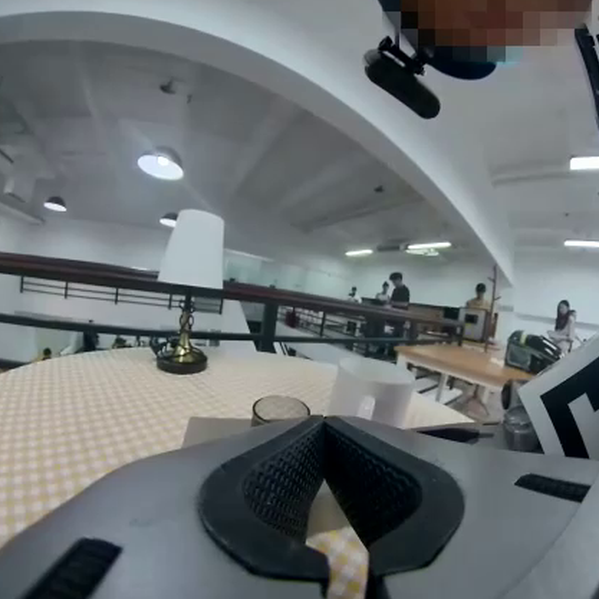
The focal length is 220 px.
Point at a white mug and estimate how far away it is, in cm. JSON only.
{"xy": [372, 389], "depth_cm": 17.7}
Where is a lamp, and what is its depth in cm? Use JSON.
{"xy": [193, 259], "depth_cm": 42.2}
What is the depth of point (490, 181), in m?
2.66
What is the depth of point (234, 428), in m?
0.21
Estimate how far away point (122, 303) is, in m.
4.05
